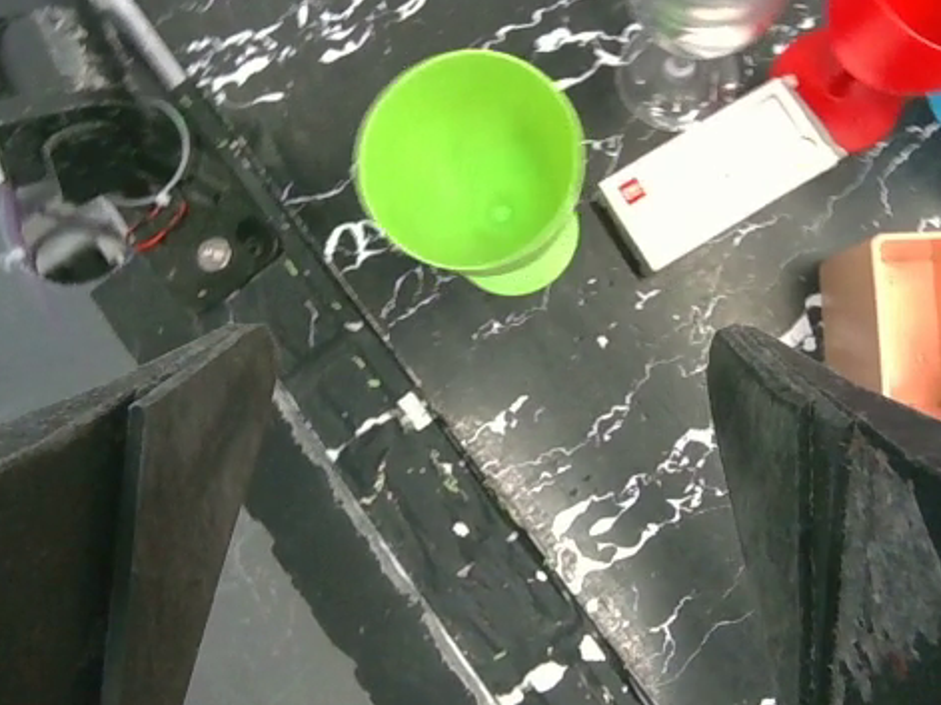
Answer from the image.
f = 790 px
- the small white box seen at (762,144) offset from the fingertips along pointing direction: 21.9 cm
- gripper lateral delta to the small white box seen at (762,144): Right by 13.5 cm
